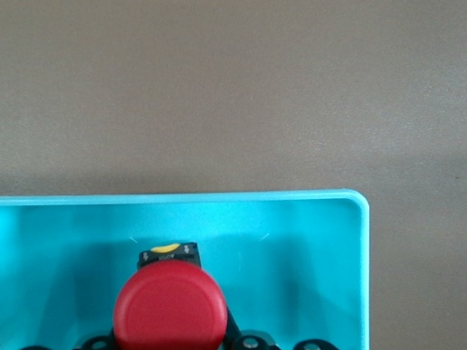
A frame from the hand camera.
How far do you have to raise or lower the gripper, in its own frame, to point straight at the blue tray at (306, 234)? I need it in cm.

up 3 centimeters

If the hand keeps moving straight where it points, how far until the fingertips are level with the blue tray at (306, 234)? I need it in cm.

2 centimeters

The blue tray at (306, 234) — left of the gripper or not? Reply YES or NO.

NO

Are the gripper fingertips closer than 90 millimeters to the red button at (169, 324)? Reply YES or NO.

YES

